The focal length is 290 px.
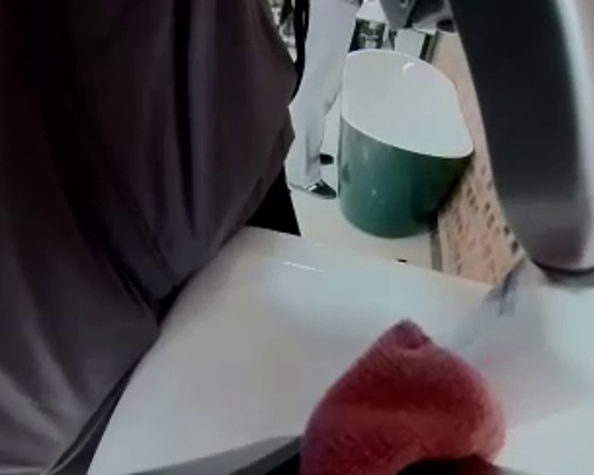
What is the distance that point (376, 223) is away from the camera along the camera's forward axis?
138.6 centimetres

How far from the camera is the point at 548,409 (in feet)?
0.39

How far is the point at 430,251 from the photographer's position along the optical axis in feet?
4.42

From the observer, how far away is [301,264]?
0.18 metres

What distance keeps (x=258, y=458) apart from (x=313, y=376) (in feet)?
0.22

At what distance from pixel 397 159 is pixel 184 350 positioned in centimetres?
112.0

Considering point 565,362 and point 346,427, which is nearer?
point 346,427

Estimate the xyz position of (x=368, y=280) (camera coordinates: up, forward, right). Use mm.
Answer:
(-25, 169, 42)

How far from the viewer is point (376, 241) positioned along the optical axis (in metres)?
1.42

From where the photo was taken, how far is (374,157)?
3.788ft

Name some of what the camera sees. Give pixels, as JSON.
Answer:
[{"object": "red cloth", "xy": [381, 417]}]

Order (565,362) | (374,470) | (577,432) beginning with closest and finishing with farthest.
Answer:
(374,470) → (577,432) → (565,362)

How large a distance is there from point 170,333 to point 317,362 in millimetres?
82

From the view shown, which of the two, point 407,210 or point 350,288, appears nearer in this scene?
point 350,288

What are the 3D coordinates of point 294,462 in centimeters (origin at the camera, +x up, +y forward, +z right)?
(-6.9, 7.5, -0.3)

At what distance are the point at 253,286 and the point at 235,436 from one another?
0.270ft

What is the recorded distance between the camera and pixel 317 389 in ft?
0.43

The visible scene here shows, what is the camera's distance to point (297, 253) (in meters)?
0.18
